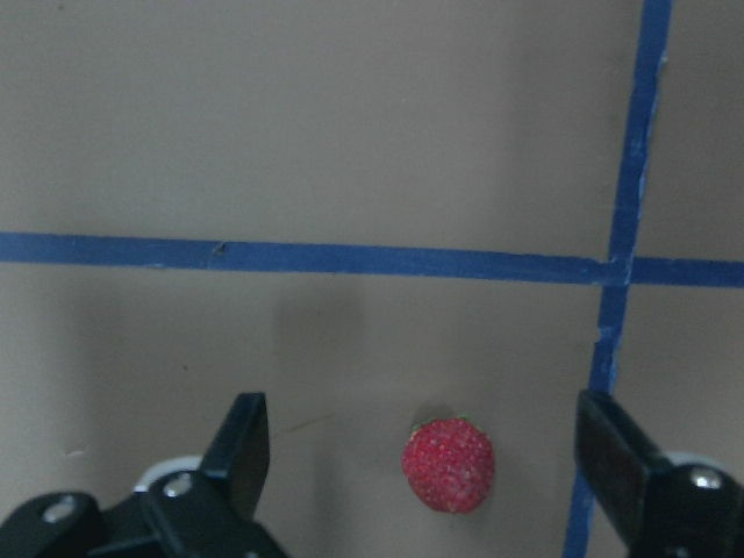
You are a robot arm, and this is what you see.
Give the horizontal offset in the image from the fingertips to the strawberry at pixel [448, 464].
right 10mm
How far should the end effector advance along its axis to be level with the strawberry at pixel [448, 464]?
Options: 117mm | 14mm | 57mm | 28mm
14mm
